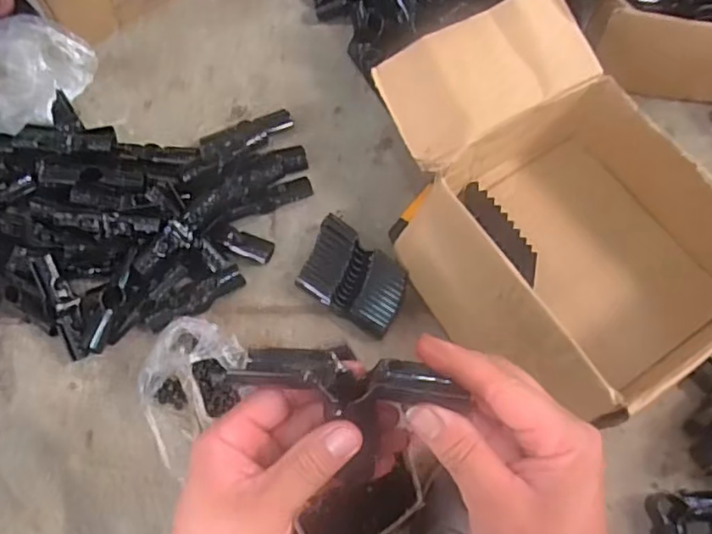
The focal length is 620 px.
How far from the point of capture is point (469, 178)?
822 millimetres

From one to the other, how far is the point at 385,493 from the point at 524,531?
42.5cm

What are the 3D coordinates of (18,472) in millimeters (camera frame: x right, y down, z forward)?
(-395, 240, 714)

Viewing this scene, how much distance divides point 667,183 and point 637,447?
1.074 feet

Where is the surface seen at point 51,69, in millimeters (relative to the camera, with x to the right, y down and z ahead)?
(-441, -285, 893)

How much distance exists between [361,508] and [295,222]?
1.239 ft

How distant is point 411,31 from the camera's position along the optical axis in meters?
0.871

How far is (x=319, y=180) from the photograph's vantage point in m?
0.873

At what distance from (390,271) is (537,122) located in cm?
28.2

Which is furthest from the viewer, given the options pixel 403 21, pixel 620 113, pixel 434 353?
pixel 403 21

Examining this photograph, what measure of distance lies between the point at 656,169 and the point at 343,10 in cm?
52.7

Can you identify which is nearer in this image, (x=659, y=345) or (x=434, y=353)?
(x=434, y=353)

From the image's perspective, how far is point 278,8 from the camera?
1006 mm

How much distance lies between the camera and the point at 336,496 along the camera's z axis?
27.16 inches

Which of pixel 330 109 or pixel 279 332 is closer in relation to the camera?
pixel 279 332

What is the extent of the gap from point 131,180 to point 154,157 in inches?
2.33

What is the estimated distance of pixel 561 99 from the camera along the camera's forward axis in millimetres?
801

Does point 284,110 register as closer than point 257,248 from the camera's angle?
No

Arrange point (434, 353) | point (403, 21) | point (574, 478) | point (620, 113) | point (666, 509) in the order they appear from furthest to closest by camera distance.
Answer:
point (403, 21) → point (620, 113) → point (666, 509) → point (434, 353) → point (574, 478)

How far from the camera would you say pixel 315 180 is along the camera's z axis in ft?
2.862

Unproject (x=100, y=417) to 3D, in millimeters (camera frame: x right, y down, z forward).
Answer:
(-310, 183, 743)

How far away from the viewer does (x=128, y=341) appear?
0.763 metres

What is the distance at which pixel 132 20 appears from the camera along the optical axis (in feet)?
3.200
